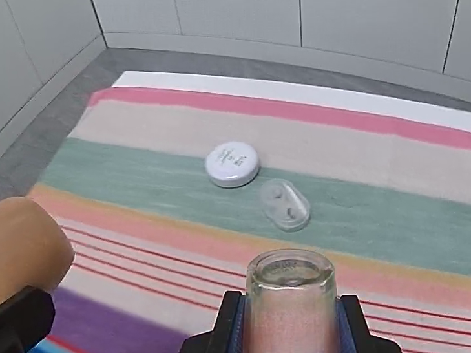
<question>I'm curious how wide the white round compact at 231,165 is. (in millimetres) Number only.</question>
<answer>56</answer>
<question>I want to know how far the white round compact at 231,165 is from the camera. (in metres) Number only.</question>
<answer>0.417</answer>
